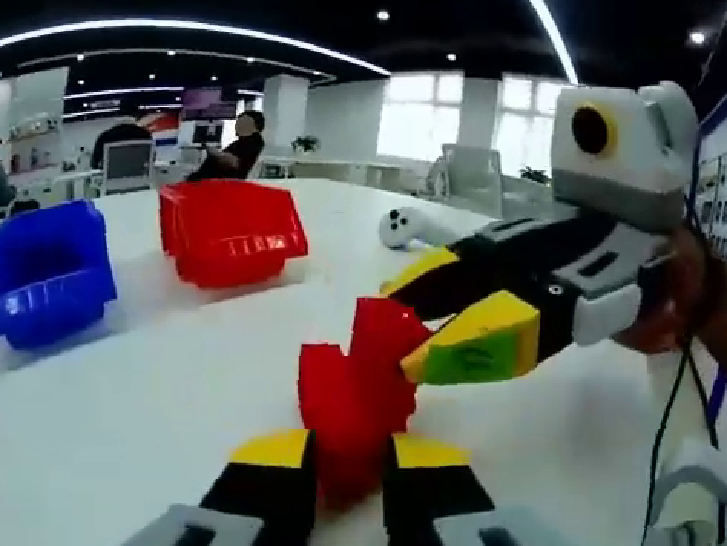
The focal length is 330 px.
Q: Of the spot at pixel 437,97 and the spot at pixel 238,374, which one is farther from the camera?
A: Of the spot at pixel 238,374 and the spot at pixel 437,97, the one with the larger depth is the spot at pixel 437,97.
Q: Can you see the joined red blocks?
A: yes
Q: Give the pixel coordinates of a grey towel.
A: I can't spot any grey towel.
